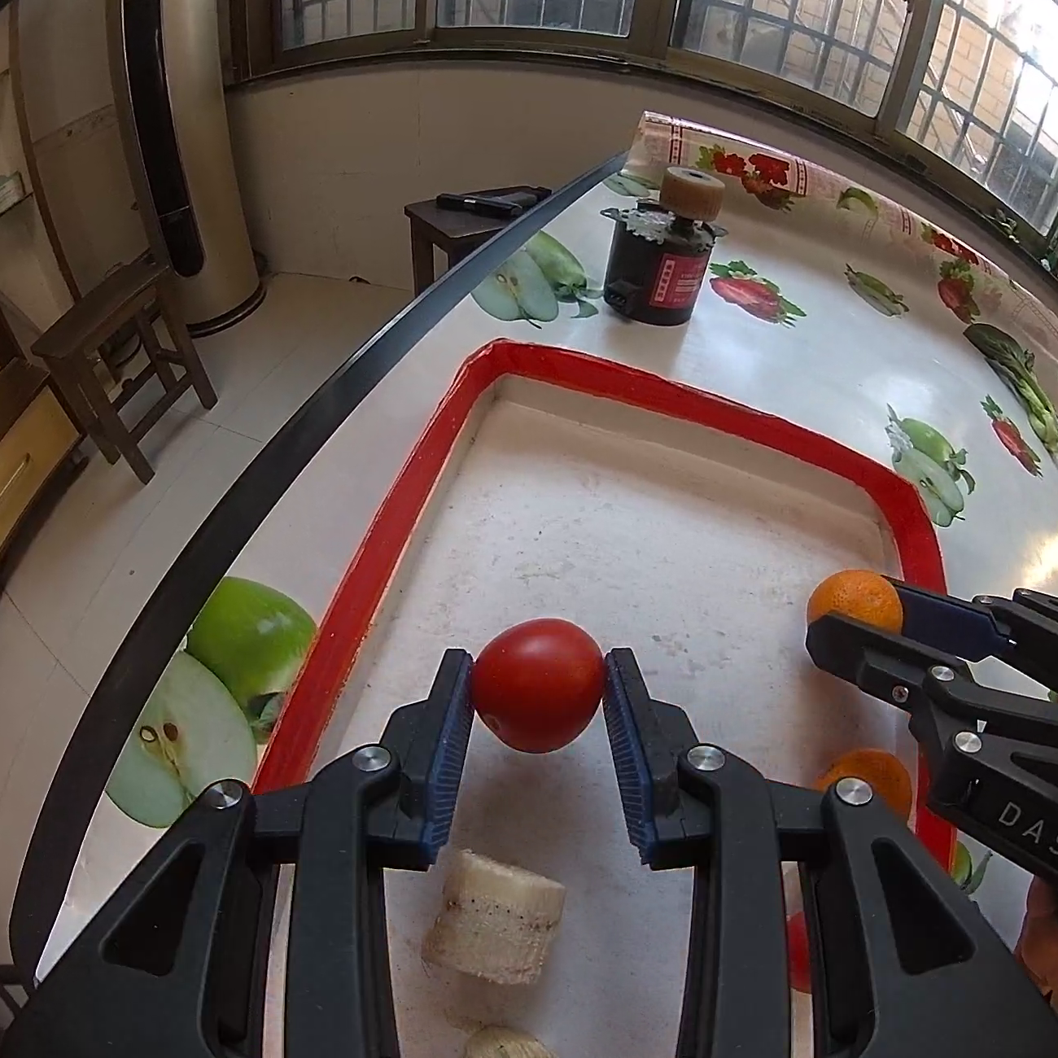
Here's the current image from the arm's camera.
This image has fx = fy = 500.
> Is the red tomato near (541, 674) or is the red label the farther one from the camera?
The red label.
> the red tomato near (541, 674) broader than 1.4 cm
Yes or no?
Yes.
> Work out how far the green fruit near (251, 633) is from the camera's viewpoint.
~13.3 cm.
